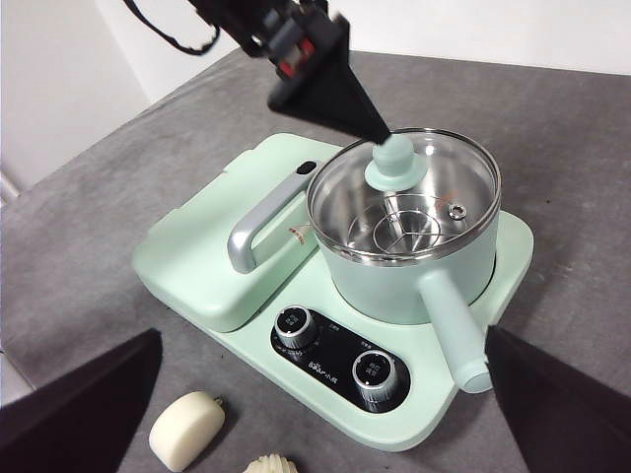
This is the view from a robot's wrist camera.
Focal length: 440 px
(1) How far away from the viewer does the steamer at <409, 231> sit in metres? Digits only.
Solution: 0.373
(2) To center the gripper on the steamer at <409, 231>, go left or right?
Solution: right
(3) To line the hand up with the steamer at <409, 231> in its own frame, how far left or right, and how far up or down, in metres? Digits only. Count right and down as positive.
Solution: [0.072, 0.060]
